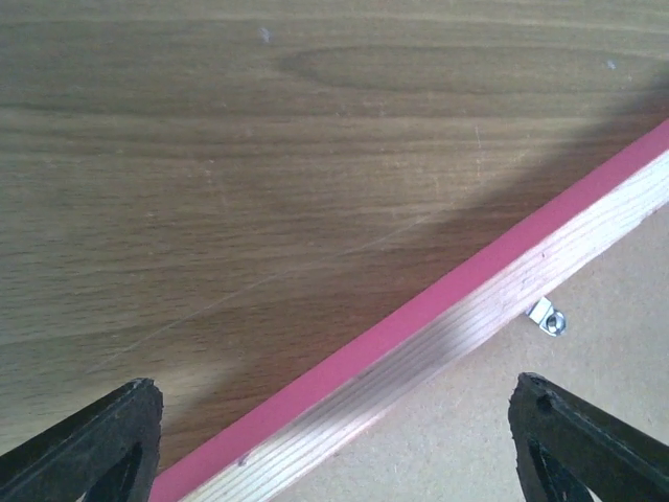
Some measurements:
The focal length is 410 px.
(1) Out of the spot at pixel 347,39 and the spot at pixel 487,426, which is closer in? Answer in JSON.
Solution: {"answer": "spot at pixel 347,39"}
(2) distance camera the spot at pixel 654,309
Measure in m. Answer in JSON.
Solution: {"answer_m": 0.139}
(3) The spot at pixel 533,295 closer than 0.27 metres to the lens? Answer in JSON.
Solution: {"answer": true}
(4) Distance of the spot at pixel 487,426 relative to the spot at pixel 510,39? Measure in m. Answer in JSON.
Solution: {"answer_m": 0.124}
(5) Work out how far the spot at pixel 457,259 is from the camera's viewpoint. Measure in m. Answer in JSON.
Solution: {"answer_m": 0.129}
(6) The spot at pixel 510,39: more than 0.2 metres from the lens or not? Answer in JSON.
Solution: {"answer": false}
